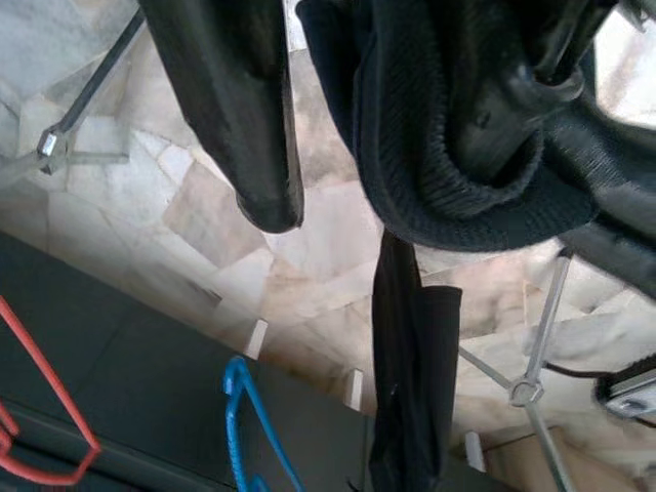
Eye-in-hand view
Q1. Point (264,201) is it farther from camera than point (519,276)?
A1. no

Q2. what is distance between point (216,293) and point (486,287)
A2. 69.5 cm

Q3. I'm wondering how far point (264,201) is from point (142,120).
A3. 119.1 cm

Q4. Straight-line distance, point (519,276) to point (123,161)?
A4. 110.3 cm

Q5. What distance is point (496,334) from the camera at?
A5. 101.0 cm

